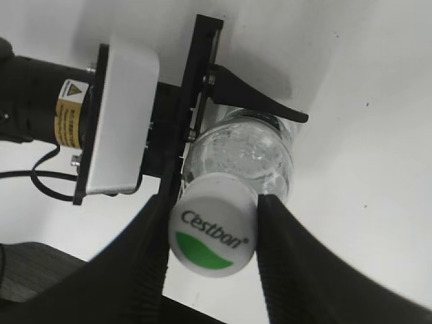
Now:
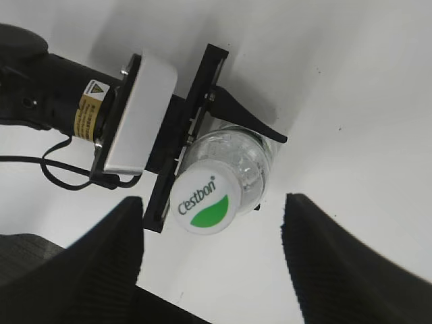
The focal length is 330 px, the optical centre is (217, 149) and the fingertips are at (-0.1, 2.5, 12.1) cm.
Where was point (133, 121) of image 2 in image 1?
[111, 130]
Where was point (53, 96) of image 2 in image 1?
[25, 106]
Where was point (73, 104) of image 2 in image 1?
[49, 111]
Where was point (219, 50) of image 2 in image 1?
[212, 21]
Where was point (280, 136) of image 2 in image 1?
[299, 114]
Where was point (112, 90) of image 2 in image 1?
[88, 90]
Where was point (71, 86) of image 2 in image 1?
[43, 91]
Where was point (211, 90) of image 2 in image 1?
[210, 71]
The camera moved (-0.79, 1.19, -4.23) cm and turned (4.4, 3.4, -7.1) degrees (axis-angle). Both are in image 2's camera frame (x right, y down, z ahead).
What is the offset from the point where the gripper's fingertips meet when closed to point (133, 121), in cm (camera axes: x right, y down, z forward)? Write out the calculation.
Same point in image 1: (111, 130)
Lens distortion: small
With the camera's turn undone = (111, 130) rotated by (-4.4, -3.4, 7.1) degrees = (91, 141)
Shift in x = 91 − 133 = -42 px
Pixels from centre = 91 − 217 = -126 px
Depth = (focal length × move right − pixels from centre × move ahead) / shift = (330 × (-0.79) − (-126) × (-4.23)) / (-42) = (-260.7 − 532.98) / (-42) = -793.68 / (-42) = 18.9 cm
Right of the camera = (x − centre x) × depth / focal length = (133 − 217) × 18.9 / 330 = -4.8 cm
Down from the camera = (y − centre y) × depth / focal length = (121 − 149) × 18.9 / 330 = -1.6 cm
From the fingertips = (right, down, depth) − fingertips = (-4.8, -1.6, 18.9) − (-0.1, 2.5, 12.1) = (-4.7, -4.1, 6.8) cm
Would the fingertips close on that exact spot? no
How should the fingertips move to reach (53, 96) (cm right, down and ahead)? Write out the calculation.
Same point in image 1: (25, 106)
Lens distortion: small
With the camera's turn undone = (25, 106) rotated by (-4.4, -3.4, 7.1) degrees = (5, 105)
Shift in x = 5 − 53 = -48 px
Pixels from centre = 5 − 217 = -212 px
Depth = (focal length × move right − pixels from centre × move ahead) / shift = (330 × (-0.79) − (-212) × (-4.23)) / (-48) = (-260.7 − 896.76) / (-48) = -1157.46 / (-48) = 24.1 cm
Right of the camera ≈ -11.9 cm
Down from the camera ≈ -3.8 cm
From the fingertips = (right, down, depth) − fingertips = (-11.9, -3.8, 24.1) − (-0.1, 2.5, 12.1) = (-11.8, -6.3, 12.0) cm
Would the fingertips close on that exact spot? no
